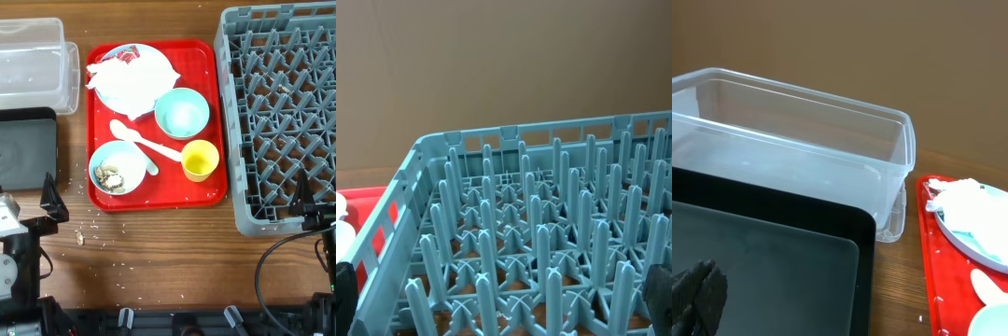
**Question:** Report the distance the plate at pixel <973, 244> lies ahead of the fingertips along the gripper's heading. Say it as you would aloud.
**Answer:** Two hundred twenty-eight millimetres.

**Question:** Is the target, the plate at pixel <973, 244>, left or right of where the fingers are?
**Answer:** Right.

